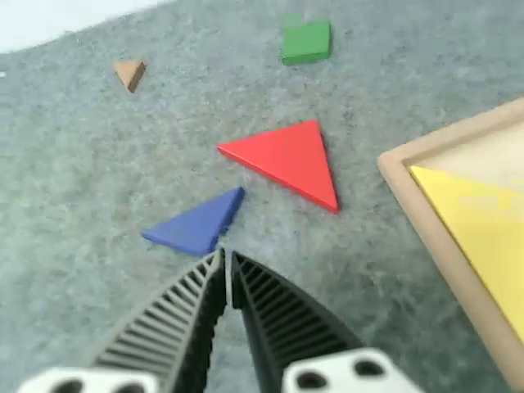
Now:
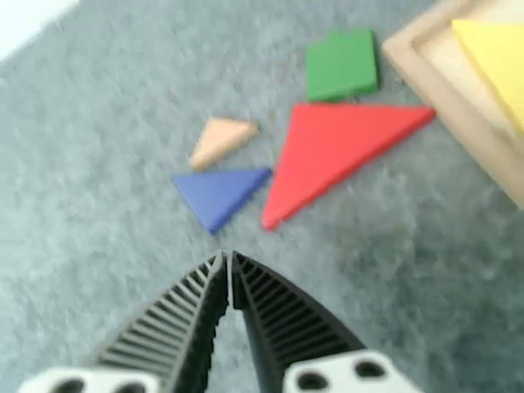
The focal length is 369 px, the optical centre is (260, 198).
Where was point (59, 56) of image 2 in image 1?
[71, 66]
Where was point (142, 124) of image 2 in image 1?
[141, 156]
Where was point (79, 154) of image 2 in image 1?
[67, 166]
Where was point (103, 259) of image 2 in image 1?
[63, 278]
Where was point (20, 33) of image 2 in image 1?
[35, 31]
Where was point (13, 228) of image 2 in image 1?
out of view
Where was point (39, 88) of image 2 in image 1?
[41, 90]
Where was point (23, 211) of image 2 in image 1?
out of view
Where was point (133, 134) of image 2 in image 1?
[129, 163]
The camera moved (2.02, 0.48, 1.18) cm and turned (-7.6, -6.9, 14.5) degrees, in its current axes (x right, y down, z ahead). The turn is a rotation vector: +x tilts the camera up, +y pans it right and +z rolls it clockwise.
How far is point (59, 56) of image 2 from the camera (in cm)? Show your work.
Match in image 1: (71, 66)
Lens distortion: small
Without the rotation = (71, 66) rotated by (7.6, 6.9, -14.5) degrees = (84, 65)
Parallax in x = 84 - 59 = 25 px
Pixels from centre = 84 - 260 = -176 px
Depth = (focal length * move right - pixels from centre * move ahead) / parallax = (369 * 2.02 - (-176) * 1.18) / 25 = (745.38 - (-207.68)) / 25 = 953.06 / 25 = 38.1 cm
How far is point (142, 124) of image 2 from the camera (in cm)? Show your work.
Match in image 1: (141, 156)
Lens distortion: small
Without the rotation = (141, 156) rotated by (7.6, 6.9, -14.5) degrees = (174, 134)
Parallax in x = 174 - 142 = 32 px
Pixels from centre = 174 - 260 = -86 px
Depth = (focal length * move right - pixels from centre * move ahead) / parallax = (369 * 2.02 - (-86) * 1.18) / 32 = (745.38 - (-101.48)) / 32 = 846.86 / 32 = 26.5 cm
